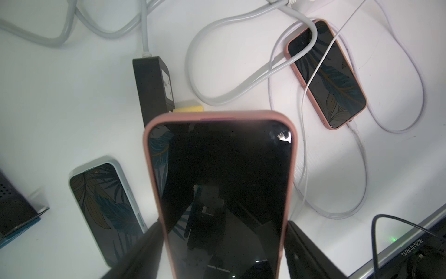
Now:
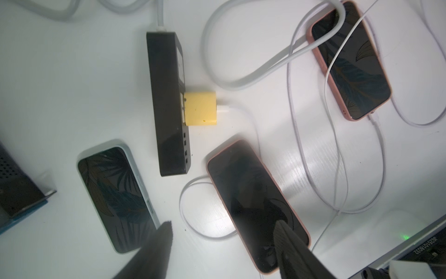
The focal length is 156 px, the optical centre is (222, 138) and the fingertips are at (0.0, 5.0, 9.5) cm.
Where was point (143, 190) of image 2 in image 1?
[133, 204]
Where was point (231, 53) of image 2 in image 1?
[214, 71]
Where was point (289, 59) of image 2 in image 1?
[269, 74]
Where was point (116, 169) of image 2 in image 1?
[113, 181]
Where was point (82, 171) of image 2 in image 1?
[76, 186]
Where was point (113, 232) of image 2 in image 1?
[109, 245]
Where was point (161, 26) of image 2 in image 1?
[146, 51]
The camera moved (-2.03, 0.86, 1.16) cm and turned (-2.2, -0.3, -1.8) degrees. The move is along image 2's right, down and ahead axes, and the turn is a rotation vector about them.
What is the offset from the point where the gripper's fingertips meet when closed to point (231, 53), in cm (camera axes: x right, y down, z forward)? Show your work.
In image 1: (214, 71)
Lens distortion: small
Without the rotation = (214, 71) rotated by (2.2, 0.3, 1.8) degrees = (217, 64)
Disparity in x = 217 − 231 = -14 px
Pixels from centre = 217 − 222 = -5 px
Depth = (focal length × move right − pixels from centre × move ahead) / disparity = (156 × (-2.03) − (-5) × 1.16) / (-14) = (-316.68 − (-5.8)) / (-14) = -310.88 / (-14) = 22.2 cm
Right of the camera ≈ 1.2 cm
Down from the camera ≈ -11.3 cm
Offset = (right, down, depth) − fingertips = (1.2, -11.3, 22.2) − (0.0, 5.0, 9.5) = (1.2, -16.3, 12.7) cm
Between the fingers? no
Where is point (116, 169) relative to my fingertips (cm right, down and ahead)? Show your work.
In image 1: (113, 181)
Lens distortion: small
Without the rotation = (113, 181) rotated by (2.2, 0.3, 1.8) degrees = (114, 171)
Disparity in x = 114 − 116 = -2 px, too small to triangulate
Estimated depth ≈ 22.1 cm
Right of the camera ≈ -15.0 cm
Down from the camera ≈ 4.2 cm
Offset = (right, down, depth) − fingertips = (-15.0, 4.2, 22.1) − (0.0, 5.0, 9.5) = (-15.0, -0.8, 12.6) cm
Between the fingers? no
